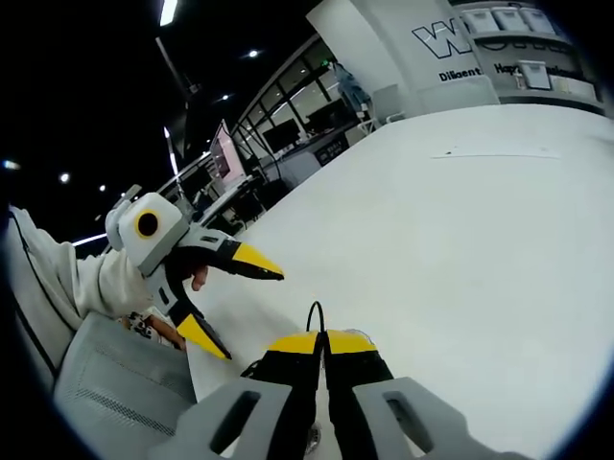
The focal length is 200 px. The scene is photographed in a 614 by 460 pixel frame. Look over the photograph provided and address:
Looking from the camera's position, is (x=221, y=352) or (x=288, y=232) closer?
(x=221, y=352)

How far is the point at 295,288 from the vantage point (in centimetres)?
25.4

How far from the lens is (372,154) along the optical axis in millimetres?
558

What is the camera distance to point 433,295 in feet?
0.480

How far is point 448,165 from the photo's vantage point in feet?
0.959

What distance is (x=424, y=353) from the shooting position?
0.371ft

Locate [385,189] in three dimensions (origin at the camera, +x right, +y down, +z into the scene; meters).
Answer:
(0.124, -0.083, 0.343)

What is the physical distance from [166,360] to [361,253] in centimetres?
33.7

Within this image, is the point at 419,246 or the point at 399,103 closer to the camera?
the point at 419,246

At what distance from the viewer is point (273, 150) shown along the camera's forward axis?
2503 millimetres

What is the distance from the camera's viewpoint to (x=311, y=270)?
267mm

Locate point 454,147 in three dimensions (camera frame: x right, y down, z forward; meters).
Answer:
(0.301, -0.193, 0.337)

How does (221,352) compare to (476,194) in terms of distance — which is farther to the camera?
(476,194)

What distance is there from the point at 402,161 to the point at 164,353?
23.57 inches

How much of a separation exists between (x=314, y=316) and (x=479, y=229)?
0.199m

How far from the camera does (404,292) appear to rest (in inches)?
6.54

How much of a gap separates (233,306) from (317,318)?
16.7cm
